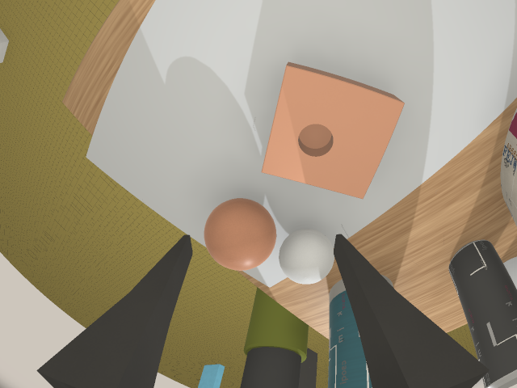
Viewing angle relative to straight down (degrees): 35°
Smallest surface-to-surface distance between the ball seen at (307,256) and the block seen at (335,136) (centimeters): 4.0 centimetres
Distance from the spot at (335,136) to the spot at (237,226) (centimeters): 8.0 centimetres
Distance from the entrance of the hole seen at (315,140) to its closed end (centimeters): 1.1 centimetres
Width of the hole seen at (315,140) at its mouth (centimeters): 2.0 centimetres
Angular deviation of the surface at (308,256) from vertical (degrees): 43°
